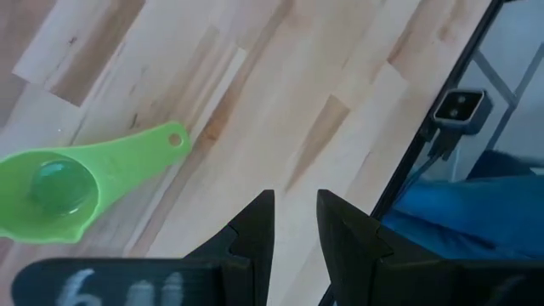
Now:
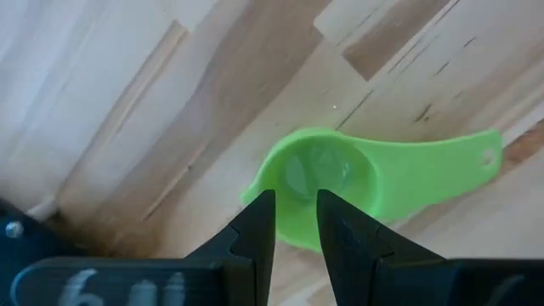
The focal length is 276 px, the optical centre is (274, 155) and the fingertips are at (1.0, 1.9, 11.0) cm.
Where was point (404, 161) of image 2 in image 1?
[106, 157]
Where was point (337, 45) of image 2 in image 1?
[43, 84]
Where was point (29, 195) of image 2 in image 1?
out of view
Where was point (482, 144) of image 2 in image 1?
[167, 134]
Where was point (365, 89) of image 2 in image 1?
[80, 113]
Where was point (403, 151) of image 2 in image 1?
[104, 149]
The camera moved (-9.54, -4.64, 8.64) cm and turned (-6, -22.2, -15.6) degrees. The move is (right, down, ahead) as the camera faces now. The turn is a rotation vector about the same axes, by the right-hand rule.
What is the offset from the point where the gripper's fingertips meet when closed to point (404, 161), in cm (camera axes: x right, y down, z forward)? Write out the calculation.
In image 1: (106, 157)
Lens distortion: small
Without the rotation = (106, 157) rotated by (6, 22.2, 15.6) degrees = (236, 103)
Parallax in x = 236 - 404 = -168 px
Pixels from centre = 236 - 274 = -38 px
Depth = (focal length * move right - pixels from centre * move ahead) / parallax = (276 * (-9.54) - (-38) * 8.64) / (-168) = (-2633.04 - (-328.32)) / (-168) = -2304.72 / (-168) = 13.7 cm
Right of the camera = (x - centre x) * depth / focal length = (404 - 274) * 13.7 / 276 = 6.5 cm
Down from the camera = (y - centre y) * depth / focal length = (161 - 155) * 13.7 / 276 = 0.3 cm
From the fingertips = (right, down, depth) - fingertips = (6.5, 0.3, 13.7) - (1.0, 1.9, 11.0) = (5.5, -1.6, 2.7) cm
Between the fingers? no
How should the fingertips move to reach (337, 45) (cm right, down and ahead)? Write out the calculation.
In image 1: (43, 84)
Lens distortion: small
Without the rotation = (43, 84) rotated by (6, 22.2, 15.6) degrees = (205, 31)
Parallax in x = 205 - 337 = -132 px
Pixels from centre = 205 - 274 = -69 px
Depth = (focal length * move right - pixels from centre * move ahead) / parallax = (276 * (-9.54) - (-69) * 8.64) / (-132) = (-2633.04 - (-596.16)) / (-132) = -2036.88 / (-132) = 15.4 cm
Right of the camera = (x - centre x) * depth / focal length = (337 - 274) * 15.4 / 276 = 3.5 cm
Down from the camera = (y - centre y) * depth / focal length = (45 - 155) * 15.4 / 276 = -6.1 cm
From the fingertips = (right, down, depth) - fingertips = (3.5, -6.1, 15.4) - (1.0, 1.9, 11.0) = (2.5, -8.0, 4.4) cm
Between the fingers? no
